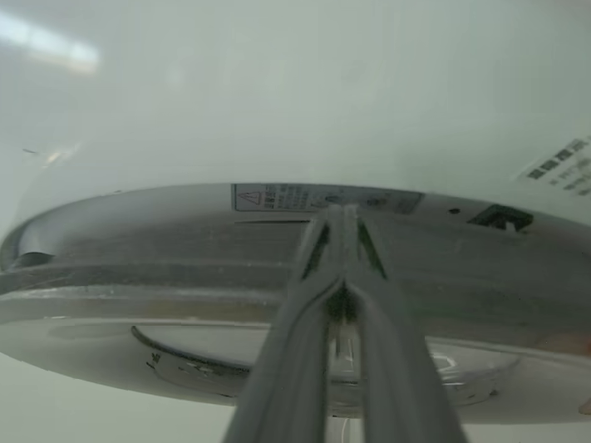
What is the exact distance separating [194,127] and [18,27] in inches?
1.93

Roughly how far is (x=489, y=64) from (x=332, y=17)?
0.137ft

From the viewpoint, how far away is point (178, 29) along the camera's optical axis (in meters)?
0.101

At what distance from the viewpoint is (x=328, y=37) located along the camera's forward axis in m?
0.098

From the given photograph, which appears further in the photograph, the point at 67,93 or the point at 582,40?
the point at 67,93

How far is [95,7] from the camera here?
9.8cm

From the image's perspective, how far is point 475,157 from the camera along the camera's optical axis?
0.129m

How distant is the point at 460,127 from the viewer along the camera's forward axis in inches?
4.68

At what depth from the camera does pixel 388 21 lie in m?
0.092

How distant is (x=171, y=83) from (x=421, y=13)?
0.225 feet

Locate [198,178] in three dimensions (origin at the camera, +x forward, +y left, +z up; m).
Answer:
(0.154, 0.035, 0.016)

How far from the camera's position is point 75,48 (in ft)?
0.360

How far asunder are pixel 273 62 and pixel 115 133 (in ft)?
0.201

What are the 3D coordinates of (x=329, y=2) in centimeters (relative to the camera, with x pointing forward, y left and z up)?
(9.0, -0.7, 4.9)

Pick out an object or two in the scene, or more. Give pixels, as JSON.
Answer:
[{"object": "door", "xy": [142, 290]}]

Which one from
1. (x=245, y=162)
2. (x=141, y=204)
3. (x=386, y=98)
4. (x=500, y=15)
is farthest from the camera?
(x=141, y=204)

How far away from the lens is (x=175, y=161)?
0.146 meters

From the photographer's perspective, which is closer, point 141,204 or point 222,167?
point 222,167
